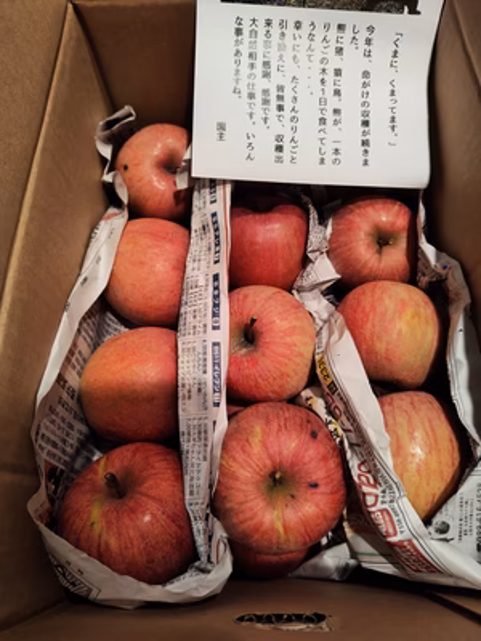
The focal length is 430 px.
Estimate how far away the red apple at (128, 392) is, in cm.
33.4
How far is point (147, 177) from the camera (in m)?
0.380
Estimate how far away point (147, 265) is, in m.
0.321
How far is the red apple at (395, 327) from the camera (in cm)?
35.1
